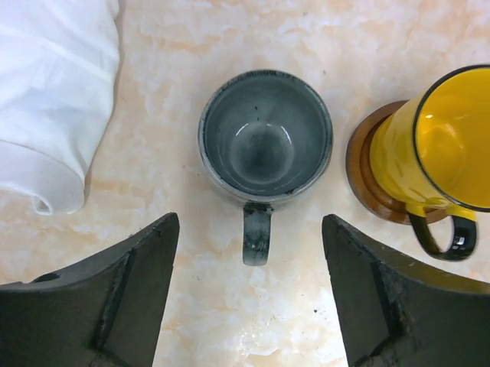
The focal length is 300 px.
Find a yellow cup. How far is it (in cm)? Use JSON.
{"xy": [429, 154], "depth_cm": 25.4}
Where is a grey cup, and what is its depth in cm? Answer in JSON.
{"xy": [266, 134], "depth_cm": 25.2}
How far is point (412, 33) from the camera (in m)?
0.271
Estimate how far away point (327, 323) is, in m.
0.262
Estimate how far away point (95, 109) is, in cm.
26.4
